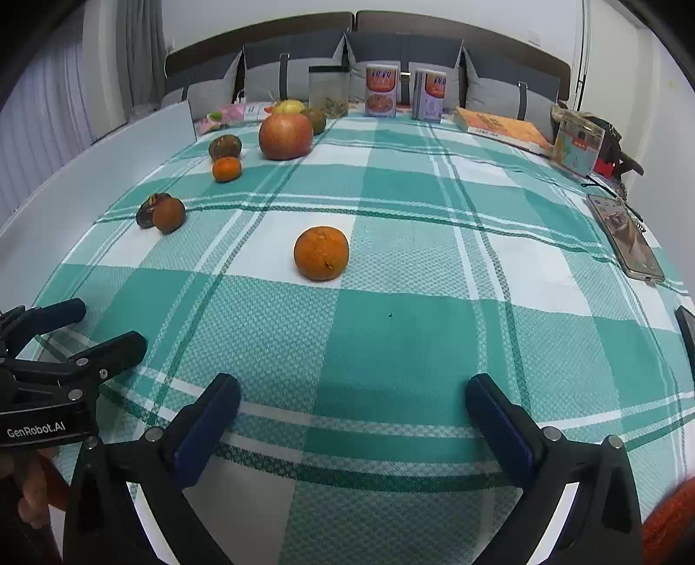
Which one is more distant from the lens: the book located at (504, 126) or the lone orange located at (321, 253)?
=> The book is more distant.
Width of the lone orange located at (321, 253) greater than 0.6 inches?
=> yes
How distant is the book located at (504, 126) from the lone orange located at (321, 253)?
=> My estimate is 564 millimeters.
